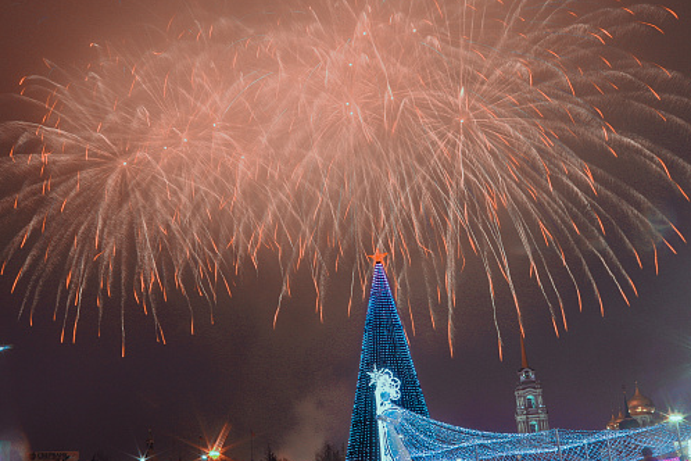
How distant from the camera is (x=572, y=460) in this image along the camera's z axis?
1519 inches

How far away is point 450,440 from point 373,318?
8.53m

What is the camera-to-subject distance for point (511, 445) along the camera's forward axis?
3478cm

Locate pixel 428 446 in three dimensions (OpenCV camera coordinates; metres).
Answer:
(3.49, 9.13, 34.68)

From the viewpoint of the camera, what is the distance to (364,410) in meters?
40.6

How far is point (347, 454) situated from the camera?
42091 millimetres

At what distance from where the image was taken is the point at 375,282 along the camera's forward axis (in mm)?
41228

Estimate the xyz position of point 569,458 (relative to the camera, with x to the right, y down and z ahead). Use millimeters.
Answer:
(10463, 10657, 38293)

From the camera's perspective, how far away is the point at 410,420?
33992 mm

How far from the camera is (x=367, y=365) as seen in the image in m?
40.0

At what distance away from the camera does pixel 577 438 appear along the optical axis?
32754 mm

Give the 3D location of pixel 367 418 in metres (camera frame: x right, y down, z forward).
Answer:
(1.07, 9.33, 40.68)

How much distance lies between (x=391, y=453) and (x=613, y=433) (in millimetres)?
8938

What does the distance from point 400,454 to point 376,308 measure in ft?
29.6

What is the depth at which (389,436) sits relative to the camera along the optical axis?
34.1 metres
